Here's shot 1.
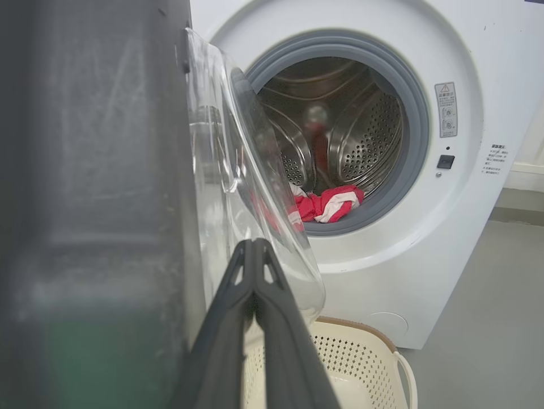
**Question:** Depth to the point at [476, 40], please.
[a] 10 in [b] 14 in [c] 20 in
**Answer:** [b] 14 in

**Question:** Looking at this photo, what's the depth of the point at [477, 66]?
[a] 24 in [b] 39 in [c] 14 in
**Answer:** [c] 14 in

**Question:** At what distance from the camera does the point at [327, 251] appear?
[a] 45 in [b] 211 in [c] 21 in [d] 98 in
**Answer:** [c] 21 in

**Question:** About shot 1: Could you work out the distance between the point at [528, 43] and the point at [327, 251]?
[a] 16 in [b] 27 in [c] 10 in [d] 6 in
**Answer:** [a] 16 in

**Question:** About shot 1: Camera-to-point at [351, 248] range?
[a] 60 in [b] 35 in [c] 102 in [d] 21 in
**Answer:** [d] 21 in

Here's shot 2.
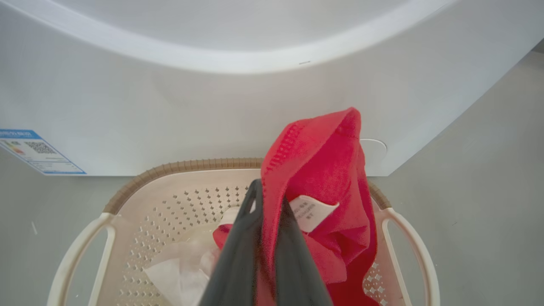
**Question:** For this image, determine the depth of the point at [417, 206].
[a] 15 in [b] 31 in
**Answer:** [a] 15 in

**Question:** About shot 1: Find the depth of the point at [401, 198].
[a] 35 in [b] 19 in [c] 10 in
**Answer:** [b] 19 in

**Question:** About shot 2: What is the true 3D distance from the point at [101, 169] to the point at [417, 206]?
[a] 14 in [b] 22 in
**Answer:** [b] 22 in

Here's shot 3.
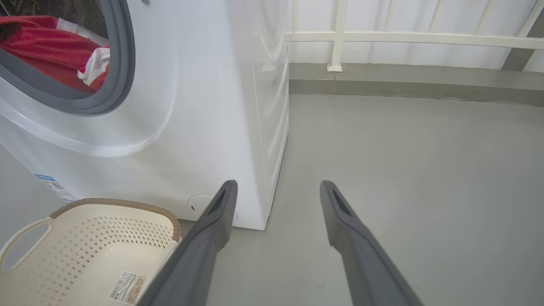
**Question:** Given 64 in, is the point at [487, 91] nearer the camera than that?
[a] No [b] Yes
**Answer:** [b] Yes

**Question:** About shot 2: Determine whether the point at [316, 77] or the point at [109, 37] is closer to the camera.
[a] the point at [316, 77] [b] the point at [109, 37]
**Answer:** [b] the point at [109, 37]

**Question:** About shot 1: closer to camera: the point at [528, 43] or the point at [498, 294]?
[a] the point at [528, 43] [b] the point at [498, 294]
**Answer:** [a] the point at [528, 43]

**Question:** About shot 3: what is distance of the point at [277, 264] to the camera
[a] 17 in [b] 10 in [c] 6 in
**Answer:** [a] 17 in

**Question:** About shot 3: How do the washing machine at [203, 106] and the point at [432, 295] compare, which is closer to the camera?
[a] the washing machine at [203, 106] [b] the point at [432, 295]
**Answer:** [a] the washing machine at [203, 106]

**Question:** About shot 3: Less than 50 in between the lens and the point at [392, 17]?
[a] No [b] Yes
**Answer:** [b] Yes

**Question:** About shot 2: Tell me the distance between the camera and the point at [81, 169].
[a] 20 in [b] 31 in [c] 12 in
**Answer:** [c] 12 in

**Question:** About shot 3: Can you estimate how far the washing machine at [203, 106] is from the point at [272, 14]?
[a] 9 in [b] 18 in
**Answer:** [a] 9 in

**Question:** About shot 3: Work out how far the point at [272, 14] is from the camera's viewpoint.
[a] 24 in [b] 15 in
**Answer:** [b] 15 in

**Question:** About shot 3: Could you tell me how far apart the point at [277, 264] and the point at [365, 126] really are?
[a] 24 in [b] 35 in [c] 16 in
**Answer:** [a] 24 in

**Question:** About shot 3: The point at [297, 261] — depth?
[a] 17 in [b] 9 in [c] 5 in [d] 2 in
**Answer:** [a] 17 in

